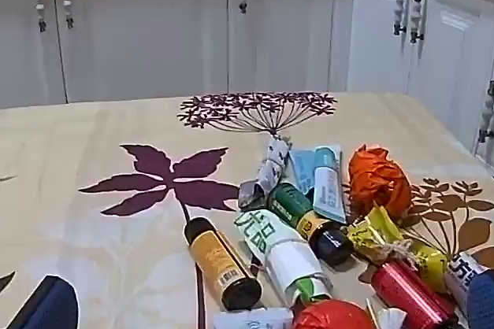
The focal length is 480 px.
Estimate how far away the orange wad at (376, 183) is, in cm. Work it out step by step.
Real size: about 4.4 cm
Edge pixels: (347, 183), (410, 183)
Size in the image = 410 - 347 = 63 px
Depth = focal length * real size / size in the image = 480 * 4.4 / 63 = 33.5 cm
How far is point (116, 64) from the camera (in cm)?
118.7
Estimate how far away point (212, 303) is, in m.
0.266
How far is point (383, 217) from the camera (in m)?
0.307
